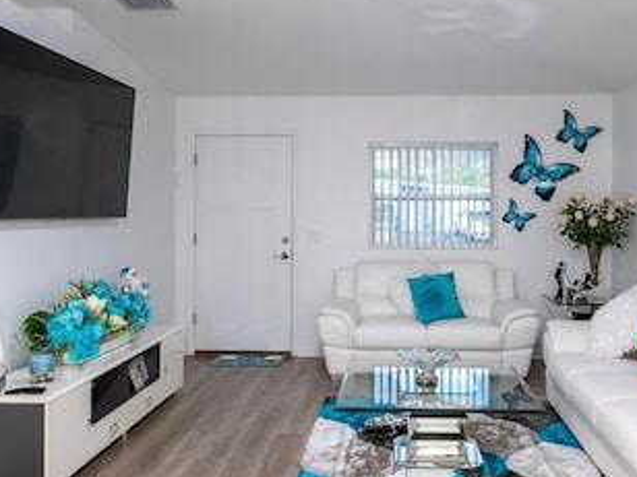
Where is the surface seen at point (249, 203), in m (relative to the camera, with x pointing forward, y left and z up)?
(5.92, 0.60, 0.33)

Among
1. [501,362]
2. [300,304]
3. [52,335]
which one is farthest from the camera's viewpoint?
[300,304]

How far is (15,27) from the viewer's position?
3.51m

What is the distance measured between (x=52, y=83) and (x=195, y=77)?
2011mm

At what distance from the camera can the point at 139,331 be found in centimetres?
415

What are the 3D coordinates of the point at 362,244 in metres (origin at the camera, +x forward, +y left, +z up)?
(5.80, -0.41, -0.05)

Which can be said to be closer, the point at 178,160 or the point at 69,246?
the point at 69,246

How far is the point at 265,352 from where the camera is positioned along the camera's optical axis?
595 centimetres

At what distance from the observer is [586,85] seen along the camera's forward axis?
521cm

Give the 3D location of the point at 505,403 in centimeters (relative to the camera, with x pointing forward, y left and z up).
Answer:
(345, -99, -86)

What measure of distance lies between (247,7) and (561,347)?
9.43 feet

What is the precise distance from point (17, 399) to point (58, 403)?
6.7 inches

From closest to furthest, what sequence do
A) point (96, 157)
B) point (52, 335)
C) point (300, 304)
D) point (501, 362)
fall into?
point (52, 335)
point (96, 157)
point (501, 362)
point (300, 304)

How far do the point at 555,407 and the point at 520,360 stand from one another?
0.78 metres

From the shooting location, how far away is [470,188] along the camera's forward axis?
18.8 feet

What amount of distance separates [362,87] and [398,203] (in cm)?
107

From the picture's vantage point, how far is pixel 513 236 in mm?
5623

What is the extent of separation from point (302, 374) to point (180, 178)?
82.2 inches

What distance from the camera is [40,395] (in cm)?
305

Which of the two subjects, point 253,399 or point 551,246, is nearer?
point 253,399

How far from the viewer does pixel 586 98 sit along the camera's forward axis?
5483mm

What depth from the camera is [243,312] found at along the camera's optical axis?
5.98 m

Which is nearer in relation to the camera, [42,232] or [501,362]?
[42,232]
